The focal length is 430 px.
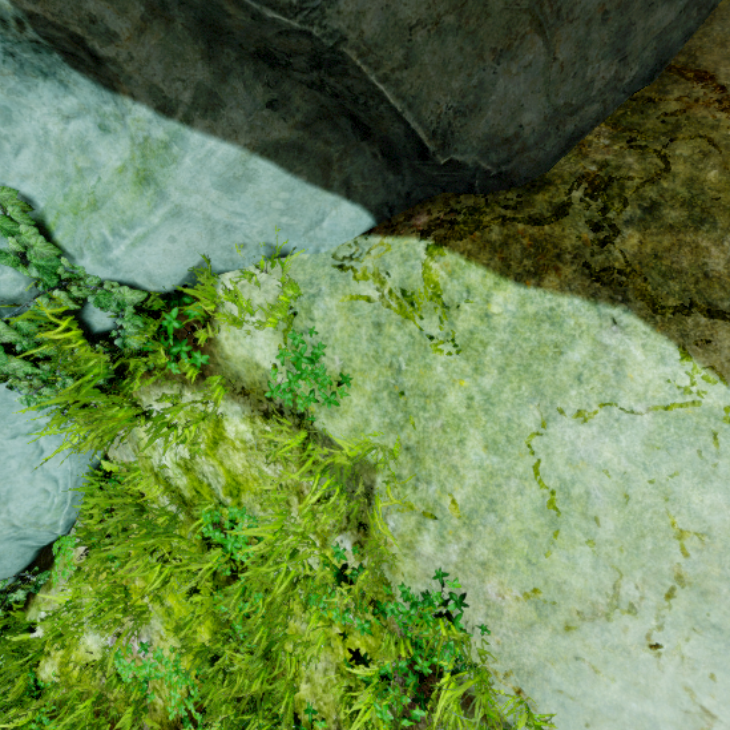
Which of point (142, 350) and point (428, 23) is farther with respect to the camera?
point (142, 350)

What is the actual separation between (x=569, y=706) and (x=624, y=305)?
7.98 ft

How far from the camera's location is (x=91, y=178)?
248cm

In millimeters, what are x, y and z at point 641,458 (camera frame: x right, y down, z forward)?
(1582, 531, 2545)

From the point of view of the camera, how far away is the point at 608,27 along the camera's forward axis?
2.18m

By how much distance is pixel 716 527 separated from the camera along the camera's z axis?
2456mm

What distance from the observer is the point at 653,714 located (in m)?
2.53

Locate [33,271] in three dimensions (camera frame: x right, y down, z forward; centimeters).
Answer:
(-209, -59, 256)

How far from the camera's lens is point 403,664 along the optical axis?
9.71 feet

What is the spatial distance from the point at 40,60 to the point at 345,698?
4299mm

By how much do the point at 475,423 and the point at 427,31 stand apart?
210cm

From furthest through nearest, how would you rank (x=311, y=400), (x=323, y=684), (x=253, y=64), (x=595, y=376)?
1. (x=323, y=684)
2. (x=311, y=400)
3. (x=595, y=376)
4. (x=253, y=64)

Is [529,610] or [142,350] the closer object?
[529,610]

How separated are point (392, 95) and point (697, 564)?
2993 millimetres

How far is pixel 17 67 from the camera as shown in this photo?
2054 millimetres

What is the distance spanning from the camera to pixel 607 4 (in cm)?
208

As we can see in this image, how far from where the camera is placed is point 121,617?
3.73 m

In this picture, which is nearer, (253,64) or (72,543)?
(253,64)

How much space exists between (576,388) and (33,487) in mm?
4976

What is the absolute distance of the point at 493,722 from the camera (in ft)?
8.66

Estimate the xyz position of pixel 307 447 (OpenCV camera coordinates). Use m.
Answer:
(-0.41, 0.58, 3.02)

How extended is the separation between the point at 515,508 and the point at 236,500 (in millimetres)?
2164

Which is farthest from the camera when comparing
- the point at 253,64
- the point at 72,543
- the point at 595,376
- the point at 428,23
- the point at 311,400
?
the point at 72,543
